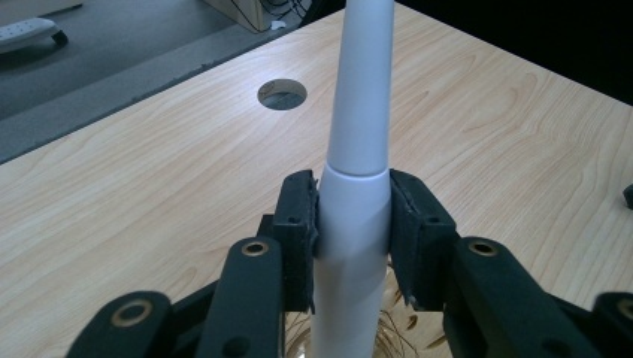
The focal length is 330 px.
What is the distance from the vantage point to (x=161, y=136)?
28.5 centimetres

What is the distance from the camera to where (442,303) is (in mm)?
79

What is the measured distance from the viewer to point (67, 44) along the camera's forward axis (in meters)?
1.398

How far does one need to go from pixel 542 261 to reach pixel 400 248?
192 millimetres

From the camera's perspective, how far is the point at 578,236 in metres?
0.233

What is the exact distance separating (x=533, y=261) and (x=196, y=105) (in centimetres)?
30.8

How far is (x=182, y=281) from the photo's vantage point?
0.687ft

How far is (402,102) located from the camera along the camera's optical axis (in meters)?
0.318

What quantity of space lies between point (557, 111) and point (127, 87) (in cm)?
135.9

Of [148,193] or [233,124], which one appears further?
[233,124]

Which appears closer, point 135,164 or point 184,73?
point 135,164

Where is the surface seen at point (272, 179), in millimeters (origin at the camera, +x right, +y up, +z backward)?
(-35, 0, -259)

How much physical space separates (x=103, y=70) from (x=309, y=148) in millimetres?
1382

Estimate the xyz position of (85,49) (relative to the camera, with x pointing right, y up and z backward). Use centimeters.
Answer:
(-99.0, 55.5, -137.6)

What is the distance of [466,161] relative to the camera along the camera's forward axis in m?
0.274

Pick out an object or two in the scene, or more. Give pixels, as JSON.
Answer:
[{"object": "glass", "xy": [388, 336]}]

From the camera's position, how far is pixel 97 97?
47.05 inches

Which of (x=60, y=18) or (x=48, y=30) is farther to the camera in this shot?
(x=60, y=18)
